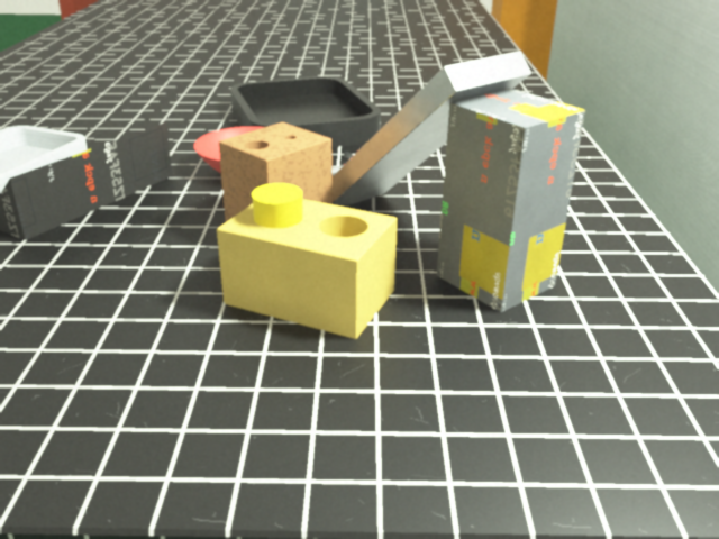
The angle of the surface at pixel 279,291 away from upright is 0 degrees.
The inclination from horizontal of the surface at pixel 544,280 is 90 degrees.
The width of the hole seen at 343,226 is 30 mm.
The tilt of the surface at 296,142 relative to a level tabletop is 3 degrees.
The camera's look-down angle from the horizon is 30 degrees.
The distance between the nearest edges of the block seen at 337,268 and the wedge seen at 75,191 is 171 mm.
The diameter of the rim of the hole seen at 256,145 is 18 mm.
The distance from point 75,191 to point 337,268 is 261 mm.
